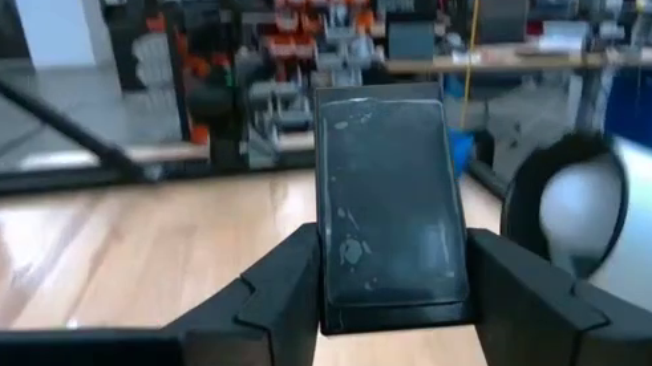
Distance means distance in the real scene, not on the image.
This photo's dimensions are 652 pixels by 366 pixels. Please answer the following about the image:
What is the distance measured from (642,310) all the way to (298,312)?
2.09 inches

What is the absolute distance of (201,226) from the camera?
545mm

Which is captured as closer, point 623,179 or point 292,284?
point 292,284

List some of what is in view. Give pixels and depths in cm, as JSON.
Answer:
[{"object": "dark grey block", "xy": [388, 207], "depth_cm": 9.8}]

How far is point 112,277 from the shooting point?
45.3cm

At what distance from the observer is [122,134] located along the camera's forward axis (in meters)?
3.061

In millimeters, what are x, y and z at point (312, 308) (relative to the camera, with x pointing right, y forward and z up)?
(-2, 86, -25)

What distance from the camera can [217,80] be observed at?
609 millimetres

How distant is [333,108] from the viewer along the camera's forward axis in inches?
4.25

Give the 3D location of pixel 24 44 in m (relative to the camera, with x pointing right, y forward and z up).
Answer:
(-3.155, 4.604, 1.460)

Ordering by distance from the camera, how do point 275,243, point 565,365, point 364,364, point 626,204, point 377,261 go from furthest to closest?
point 275,243 > point 364,364 > point 626,204 > point 377,261 > point 565,365

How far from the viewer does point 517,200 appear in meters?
0.308

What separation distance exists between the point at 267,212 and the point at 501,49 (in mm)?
2470

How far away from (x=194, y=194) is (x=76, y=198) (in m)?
0.167

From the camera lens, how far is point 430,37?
7.055 feet

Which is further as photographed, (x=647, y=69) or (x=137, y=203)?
(x=647, y=69)

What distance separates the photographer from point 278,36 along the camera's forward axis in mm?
2177
